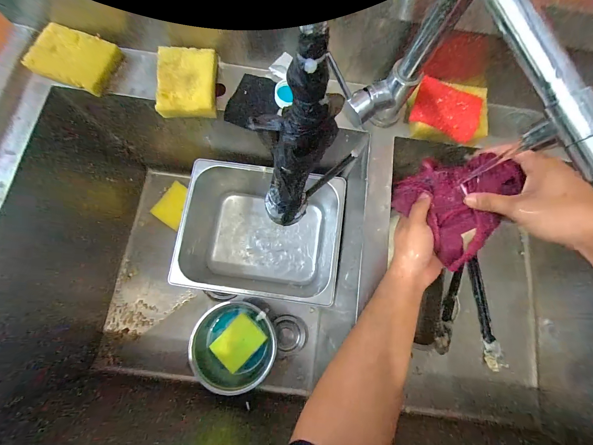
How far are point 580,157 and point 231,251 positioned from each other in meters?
0.611

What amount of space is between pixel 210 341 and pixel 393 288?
470mm

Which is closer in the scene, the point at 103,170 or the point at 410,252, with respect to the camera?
the point at 410,252

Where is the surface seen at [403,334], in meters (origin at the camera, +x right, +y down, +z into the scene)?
(0.126, 0.133, 0.306)

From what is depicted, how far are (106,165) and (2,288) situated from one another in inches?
12.10

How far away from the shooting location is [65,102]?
1.564 ft

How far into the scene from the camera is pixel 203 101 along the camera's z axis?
0.372 m

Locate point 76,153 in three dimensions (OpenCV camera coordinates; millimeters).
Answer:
(-436, -137, 513)

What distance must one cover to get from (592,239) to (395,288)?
6.97 inches

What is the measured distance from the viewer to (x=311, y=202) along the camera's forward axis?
0.671 m

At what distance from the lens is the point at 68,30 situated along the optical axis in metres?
0.392

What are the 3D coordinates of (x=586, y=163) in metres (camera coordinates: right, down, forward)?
(0.209, -0.043, 0.187)

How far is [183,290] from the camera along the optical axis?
2.097ft

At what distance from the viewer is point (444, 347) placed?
0.538 m

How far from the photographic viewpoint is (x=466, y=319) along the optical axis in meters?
0.668

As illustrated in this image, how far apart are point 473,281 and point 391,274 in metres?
0.508

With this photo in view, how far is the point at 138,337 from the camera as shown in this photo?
0.622 metres

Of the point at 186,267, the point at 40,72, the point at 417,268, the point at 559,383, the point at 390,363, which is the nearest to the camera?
the point at 390,363

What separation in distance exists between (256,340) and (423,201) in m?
0.476

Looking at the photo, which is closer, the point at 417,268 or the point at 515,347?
the point at 417,268

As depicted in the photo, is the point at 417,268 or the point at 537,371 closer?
the point at 417,268

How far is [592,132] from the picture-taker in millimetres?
181

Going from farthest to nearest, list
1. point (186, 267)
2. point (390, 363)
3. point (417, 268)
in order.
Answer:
point (186, 267) > point (417, 268) > point (390, 363)
